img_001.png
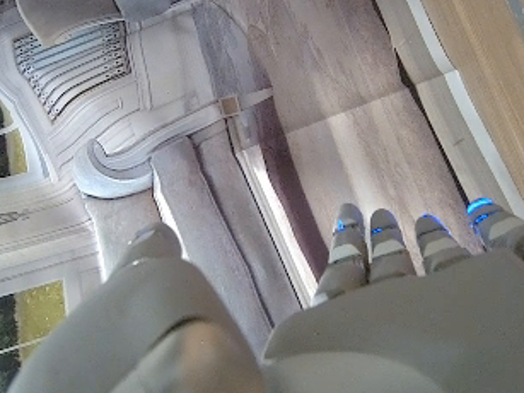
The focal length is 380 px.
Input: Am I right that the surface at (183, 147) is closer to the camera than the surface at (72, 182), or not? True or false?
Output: True.
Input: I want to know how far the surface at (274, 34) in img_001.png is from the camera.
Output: 51.6 centimetres.
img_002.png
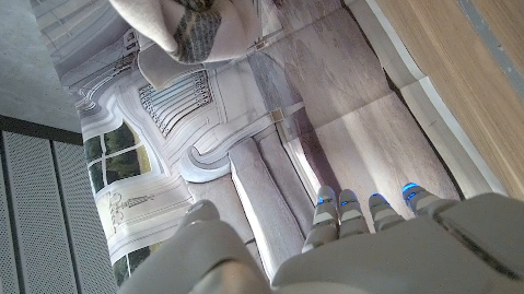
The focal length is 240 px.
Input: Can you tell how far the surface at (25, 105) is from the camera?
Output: 129.6 centimetres.
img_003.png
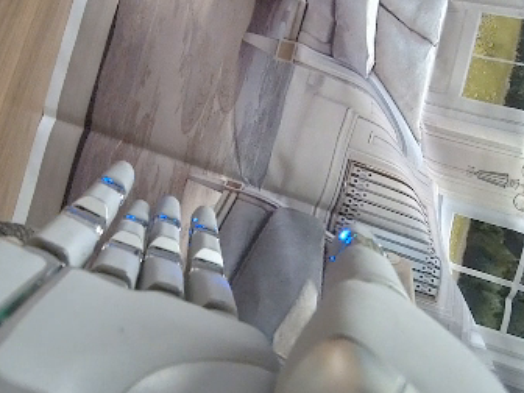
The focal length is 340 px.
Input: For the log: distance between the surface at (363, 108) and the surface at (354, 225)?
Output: 15.2 centimetres.
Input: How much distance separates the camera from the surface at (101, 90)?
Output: 42.6 centimetres.
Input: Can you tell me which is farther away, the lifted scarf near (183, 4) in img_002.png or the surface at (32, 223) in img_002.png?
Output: The surface at (32, 223) in img_002.png.
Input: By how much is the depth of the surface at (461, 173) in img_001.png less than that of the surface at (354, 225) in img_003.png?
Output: 9.7 centimetres.
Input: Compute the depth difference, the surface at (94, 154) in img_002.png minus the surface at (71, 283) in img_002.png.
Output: -38.0 centimetres.
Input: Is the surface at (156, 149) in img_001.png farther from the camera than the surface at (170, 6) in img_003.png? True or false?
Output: True.
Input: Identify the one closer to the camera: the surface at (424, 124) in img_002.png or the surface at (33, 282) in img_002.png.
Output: The surface at (424, 124) in img_002.png.
